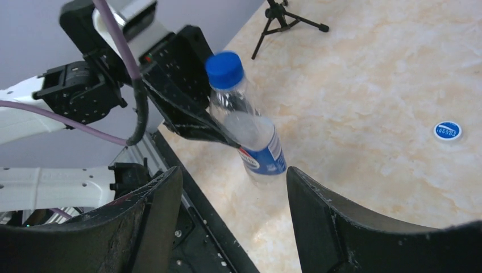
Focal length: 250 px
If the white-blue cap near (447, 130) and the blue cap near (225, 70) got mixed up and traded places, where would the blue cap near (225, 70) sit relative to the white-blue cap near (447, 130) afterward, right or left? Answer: right
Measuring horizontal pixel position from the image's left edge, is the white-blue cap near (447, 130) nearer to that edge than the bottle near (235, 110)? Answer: no
